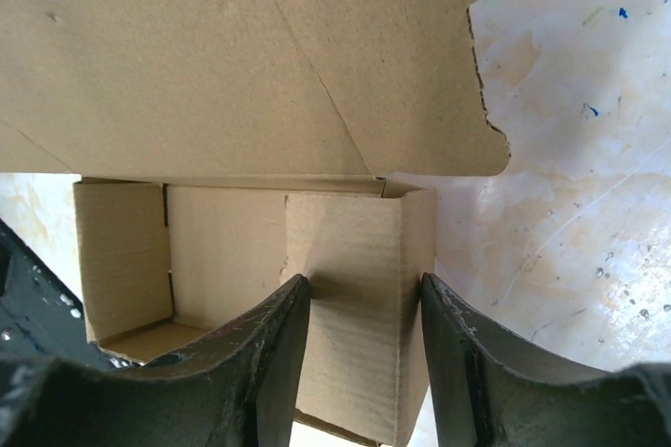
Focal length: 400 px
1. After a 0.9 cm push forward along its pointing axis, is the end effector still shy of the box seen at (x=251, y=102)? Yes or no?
Yes.
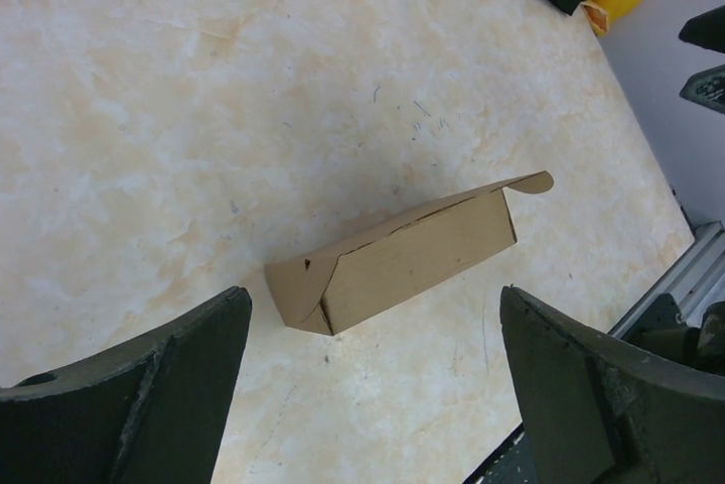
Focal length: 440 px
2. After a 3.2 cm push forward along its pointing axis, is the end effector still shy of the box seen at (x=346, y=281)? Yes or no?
Yes.
